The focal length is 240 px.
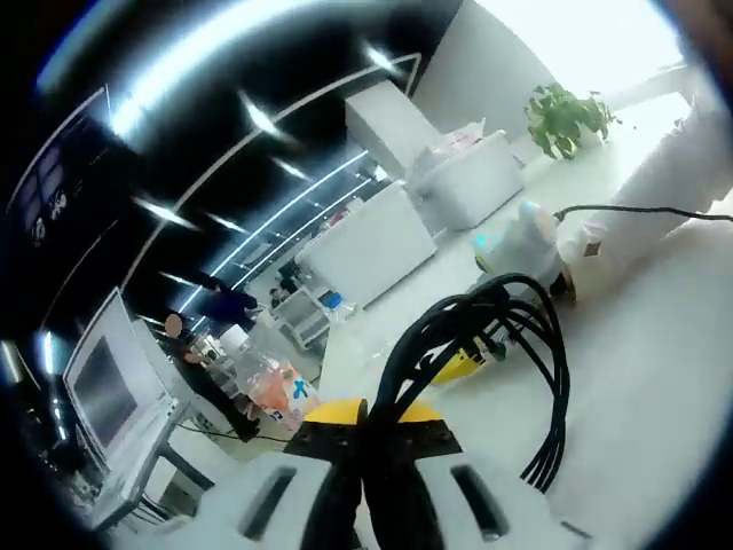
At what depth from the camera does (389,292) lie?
79.0 centimetres

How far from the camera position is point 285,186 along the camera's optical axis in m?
4.019

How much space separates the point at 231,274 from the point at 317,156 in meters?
3.052

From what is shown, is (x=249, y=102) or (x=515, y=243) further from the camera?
(x=249, y=102)

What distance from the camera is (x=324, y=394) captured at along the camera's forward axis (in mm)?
434

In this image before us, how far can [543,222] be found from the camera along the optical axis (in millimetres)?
153

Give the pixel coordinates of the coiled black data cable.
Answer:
(559, 390)

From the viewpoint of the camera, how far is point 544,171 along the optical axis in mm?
776

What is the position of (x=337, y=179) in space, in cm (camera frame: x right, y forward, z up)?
(-78.7, 472.3, 210.0)

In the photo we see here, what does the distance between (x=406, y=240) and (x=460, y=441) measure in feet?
2.170

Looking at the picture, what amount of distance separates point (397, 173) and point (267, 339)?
264.0 cm

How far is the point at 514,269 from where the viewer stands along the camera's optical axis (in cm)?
17.9

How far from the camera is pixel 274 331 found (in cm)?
245.6

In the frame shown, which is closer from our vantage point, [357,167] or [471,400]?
[471,400]

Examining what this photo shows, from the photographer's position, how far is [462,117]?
2.832m

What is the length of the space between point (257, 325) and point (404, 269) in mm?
2176

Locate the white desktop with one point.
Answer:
(664, 378)

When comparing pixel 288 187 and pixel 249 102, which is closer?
pixel 249 102

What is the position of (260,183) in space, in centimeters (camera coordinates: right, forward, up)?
(-189.5, 346.7, 158.7)
